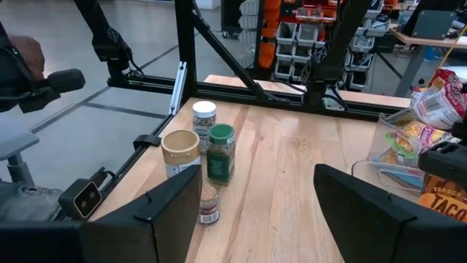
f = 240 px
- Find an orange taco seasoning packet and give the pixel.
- (446, 199)
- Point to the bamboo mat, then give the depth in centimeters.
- I can't find the bamboo mat in this picture.
